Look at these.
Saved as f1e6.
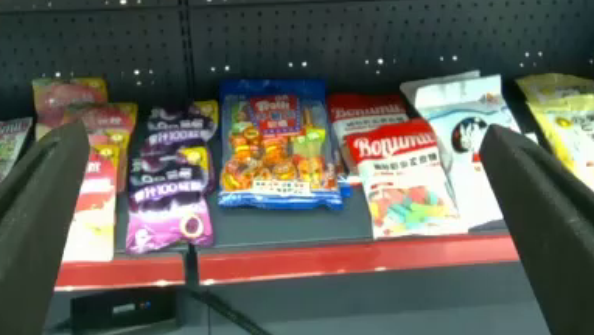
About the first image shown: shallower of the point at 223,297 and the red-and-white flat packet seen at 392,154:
red-and-white flat packet seen at 392,154
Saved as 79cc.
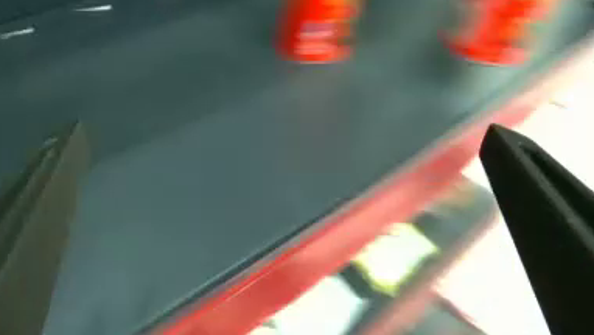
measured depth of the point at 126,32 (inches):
18.6
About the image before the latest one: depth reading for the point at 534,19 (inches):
31.3
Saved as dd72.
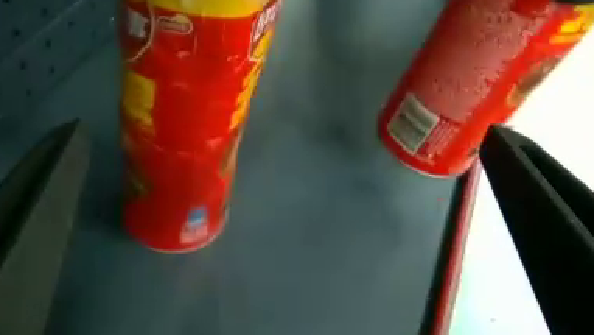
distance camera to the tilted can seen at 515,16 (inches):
9.7
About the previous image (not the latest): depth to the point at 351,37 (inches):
20.6
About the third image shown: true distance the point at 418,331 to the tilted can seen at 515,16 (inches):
6.9
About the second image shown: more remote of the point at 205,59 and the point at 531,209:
point at 205,59
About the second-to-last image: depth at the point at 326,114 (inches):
17.1
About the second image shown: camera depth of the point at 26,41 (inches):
16.9
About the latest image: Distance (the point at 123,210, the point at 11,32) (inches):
4.7
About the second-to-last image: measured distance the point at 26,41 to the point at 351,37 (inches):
12.2
